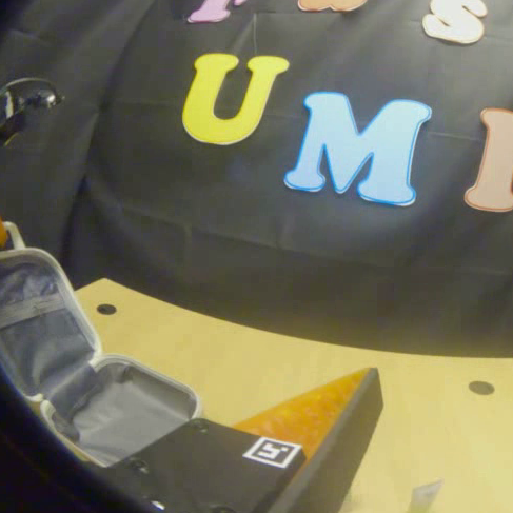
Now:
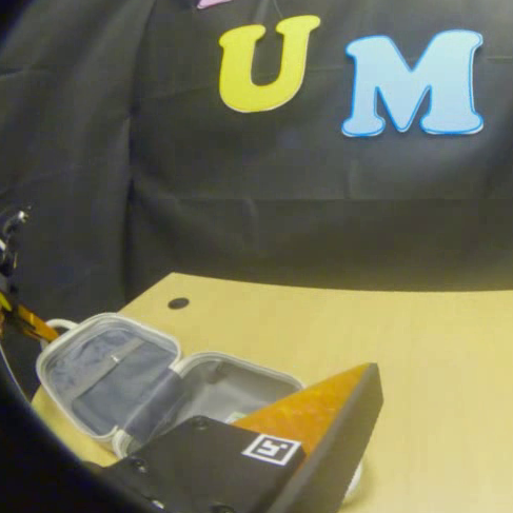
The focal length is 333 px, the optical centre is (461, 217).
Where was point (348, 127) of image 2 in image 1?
[290, 179]
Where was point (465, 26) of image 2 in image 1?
[418, 98]
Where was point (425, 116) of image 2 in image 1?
[362, 182]
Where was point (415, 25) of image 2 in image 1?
[373, 88]
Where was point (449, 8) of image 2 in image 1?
[408, 76]
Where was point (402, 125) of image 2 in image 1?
[340, 187]
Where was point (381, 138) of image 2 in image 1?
[319, 195]
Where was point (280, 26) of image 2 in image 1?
[252, 62]
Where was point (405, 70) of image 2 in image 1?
[353, 132]
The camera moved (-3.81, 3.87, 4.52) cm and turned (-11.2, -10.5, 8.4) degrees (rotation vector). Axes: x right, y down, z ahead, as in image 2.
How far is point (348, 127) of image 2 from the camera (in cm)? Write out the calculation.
Same point in image 1: (290, 179)
Lens distortion: too large to triangulate
Depth ~ 75.9 cm
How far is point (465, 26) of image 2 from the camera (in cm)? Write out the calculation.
Same point in image 1: (418, 98)
Lens distortion: too large to triangulate
Depth ~ 73.1 cm
